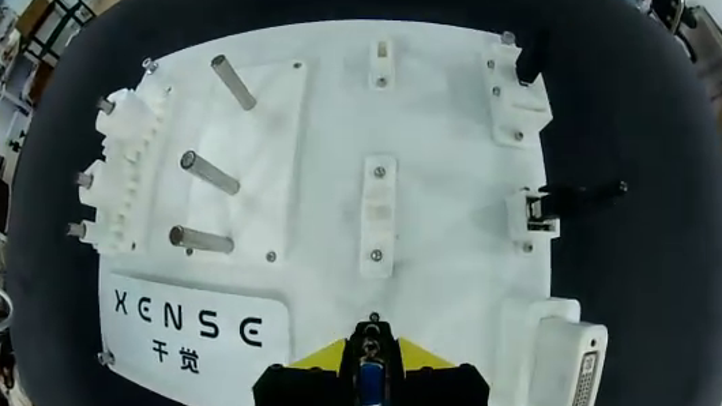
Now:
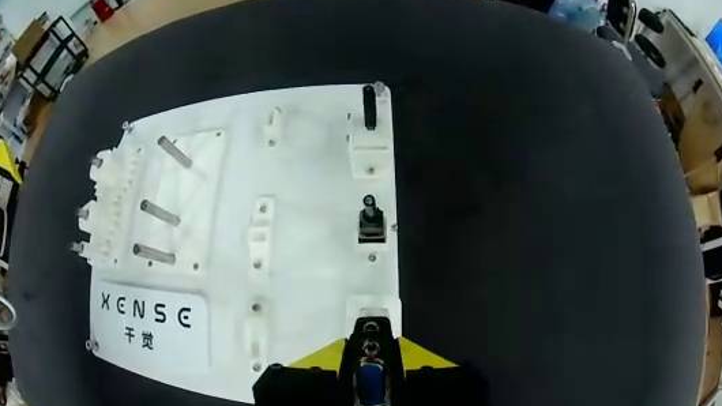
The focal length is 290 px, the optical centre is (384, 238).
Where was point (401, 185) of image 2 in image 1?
[547, 161]
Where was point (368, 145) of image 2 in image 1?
[524, 103]
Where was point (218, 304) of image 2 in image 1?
[308, 313]
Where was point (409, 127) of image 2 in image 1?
hidden
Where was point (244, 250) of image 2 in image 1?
[350, 232]
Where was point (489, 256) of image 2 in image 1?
[621, 250]
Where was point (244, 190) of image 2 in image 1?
[344, 145]
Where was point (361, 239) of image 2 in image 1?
[530, 224]
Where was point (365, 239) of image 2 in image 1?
[533, 224]
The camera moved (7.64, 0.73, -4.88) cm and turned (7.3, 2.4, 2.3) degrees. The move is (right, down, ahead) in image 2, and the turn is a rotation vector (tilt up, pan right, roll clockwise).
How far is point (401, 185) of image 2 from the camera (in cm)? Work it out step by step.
Match in image 1: (547, 161)
Lens distortion: too large to triangulate
Depth by eye ≈ 20.8 cm
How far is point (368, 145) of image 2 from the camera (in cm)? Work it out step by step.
Match in image 1: (524, 103)
Lens distortion: too large to triangulate
Depth by eye ≈ 18.5 cm
